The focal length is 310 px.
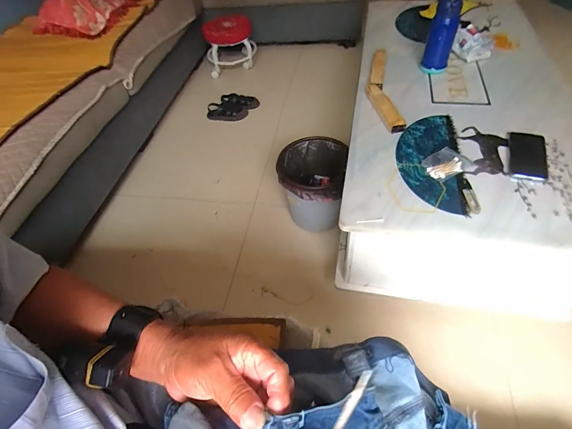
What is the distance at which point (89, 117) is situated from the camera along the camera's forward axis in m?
1.162

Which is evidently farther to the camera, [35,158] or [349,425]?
[35,158]

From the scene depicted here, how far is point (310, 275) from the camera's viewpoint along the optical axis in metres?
1.064

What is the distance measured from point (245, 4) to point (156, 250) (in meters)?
1.592

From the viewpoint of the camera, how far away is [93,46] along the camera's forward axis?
4.370ft

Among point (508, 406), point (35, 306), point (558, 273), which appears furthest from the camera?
point (508, 406)

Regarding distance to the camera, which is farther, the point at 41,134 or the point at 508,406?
the point at 41,134

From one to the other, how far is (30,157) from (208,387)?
39.78 inches

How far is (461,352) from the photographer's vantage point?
2.782ft

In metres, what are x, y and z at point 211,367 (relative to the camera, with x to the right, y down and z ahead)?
(-0.067, 0.138, 0.275)

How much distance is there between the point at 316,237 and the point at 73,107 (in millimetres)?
946

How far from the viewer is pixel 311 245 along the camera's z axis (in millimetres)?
1111

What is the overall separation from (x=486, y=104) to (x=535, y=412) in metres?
0.829

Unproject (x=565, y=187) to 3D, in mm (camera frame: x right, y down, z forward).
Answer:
(623, -60, 683)

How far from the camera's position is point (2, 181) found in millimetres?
865

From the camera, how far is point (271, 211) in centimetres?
119.0

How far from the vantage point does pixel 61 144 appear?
102.3 cm

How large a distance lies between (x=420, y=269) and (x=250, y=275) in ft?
1.903

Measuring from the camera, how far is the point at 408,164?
2.500 ft

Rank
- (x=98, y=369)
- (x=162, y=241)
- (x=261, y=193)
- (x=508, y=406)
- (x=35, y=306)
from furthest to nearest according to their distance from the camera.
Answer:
(x=261, y=193) → (x=162, y=241) → (x=508, y=406) → (x=35, y=306) → (x=98, y=369)

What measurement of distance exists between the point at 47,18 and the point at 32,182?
1070 millimetres

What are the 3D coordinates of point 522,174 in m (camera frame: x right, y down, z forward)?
(0.546, -0.093, 0.709)

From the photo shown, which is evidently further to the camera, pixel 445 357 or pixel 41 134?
pixel 41 134
